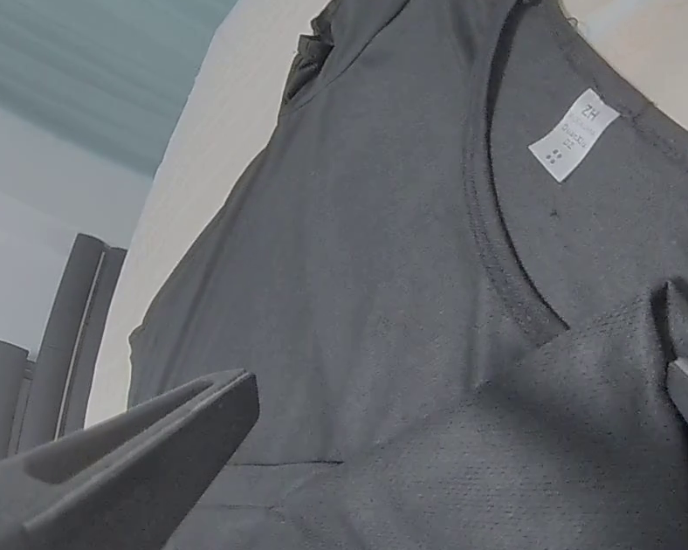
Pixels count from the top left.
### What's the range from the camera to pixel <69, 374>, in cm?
About 198.5 cm from the camera.

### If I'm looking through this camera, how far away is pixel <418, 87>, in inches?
That's 8.8 in.

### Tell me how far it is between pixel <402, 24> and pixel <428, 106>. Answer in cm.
The distance is about 9.1 cm.

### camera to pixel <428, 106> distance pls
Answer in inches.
Maybe 8.3 in.

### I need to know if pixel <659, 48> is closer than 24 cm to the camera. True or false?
True.

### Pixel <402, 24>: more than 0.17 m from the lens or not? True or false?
True.

